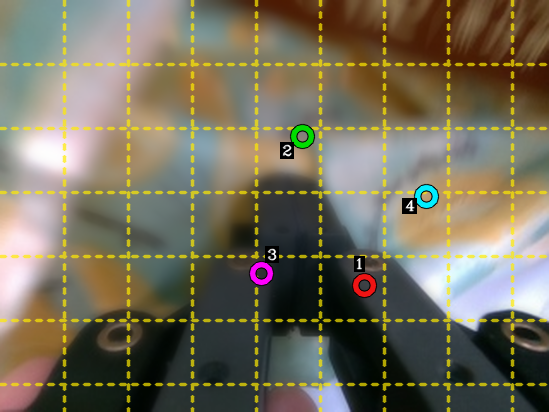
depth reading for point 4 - 15.5 cm
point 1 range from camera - 6.9 cm
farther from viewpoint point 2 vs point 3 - Point 2
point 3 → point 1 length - 1.9 cm
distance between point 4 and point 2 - 5.6 cm
